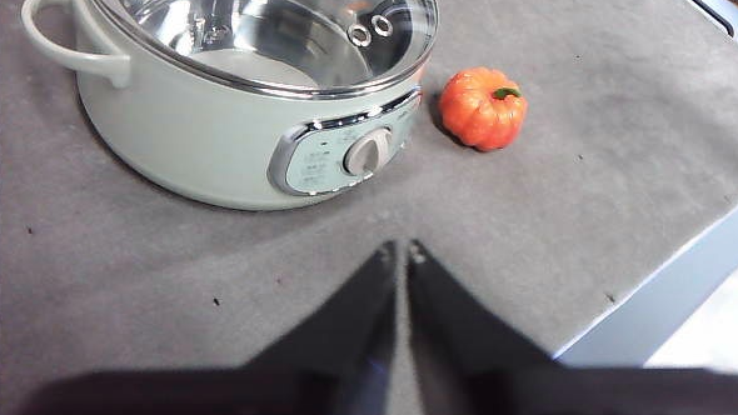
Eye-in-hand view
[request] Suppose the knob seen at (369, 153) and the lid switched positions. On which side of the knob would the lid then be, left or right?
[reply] right
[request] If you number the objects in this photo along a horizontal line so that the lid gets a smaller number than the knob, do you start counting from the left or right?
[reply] left
